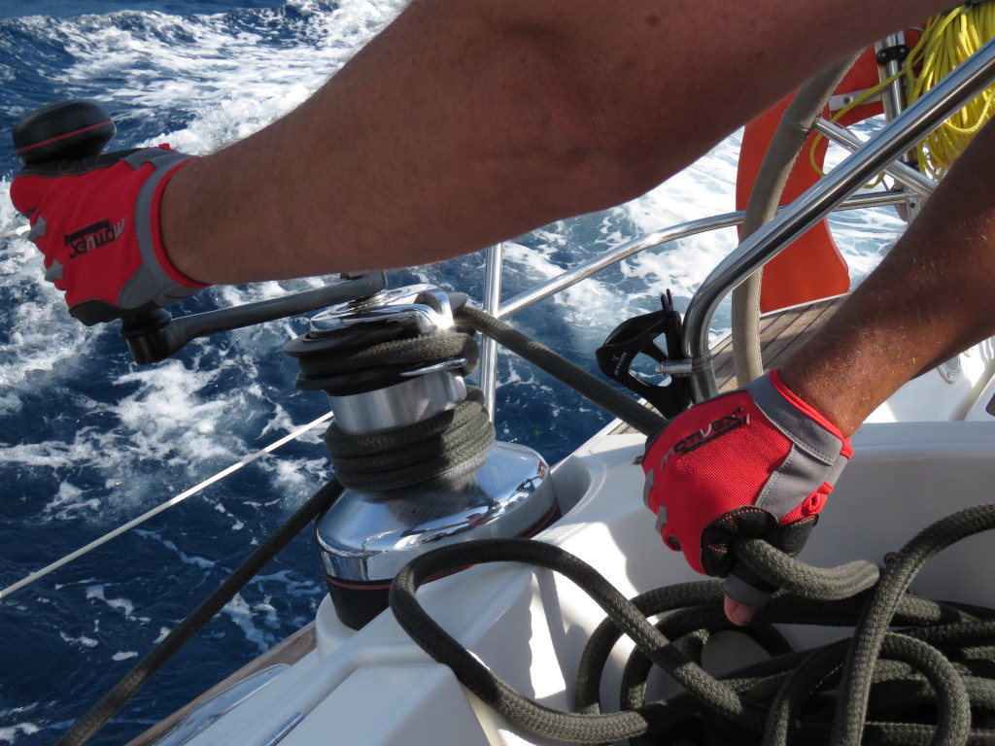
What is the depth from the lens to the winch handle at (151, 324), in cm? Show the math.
Opposite edges: (40, 107), (361, 299)
Actual size across the view ~ 34.9 cm
Size in pixels = sqrt((361 - 40)**2 + (299 - 107)**2) = 374 px
Focal length ~ 900 px
Distance = focal length * actual size / size in pixels = 900 * 34.9 / 374 = 84.0 cm
